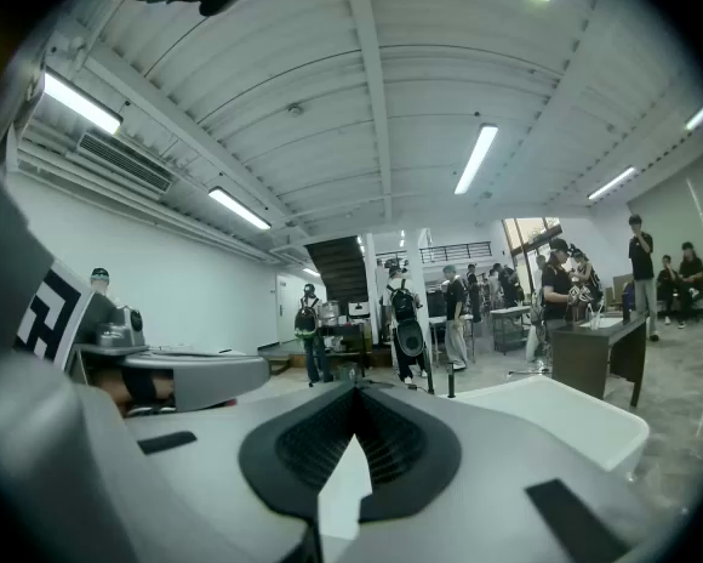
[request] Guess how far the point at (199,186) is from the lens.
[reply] Estimated at 191.6cm.
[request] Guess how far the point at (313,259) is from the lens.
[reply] Estimated at 459.1cm.
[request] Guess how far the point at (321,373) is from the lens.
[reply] Estimated at 280.1cm.
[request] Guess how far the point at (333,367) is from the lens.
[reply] Estimated at 294.4cm.
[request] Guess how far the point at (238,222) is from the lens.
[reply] Estimated at 309.4cm.
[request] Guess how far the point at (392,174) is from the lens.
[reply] Estimated at 239.3cm.
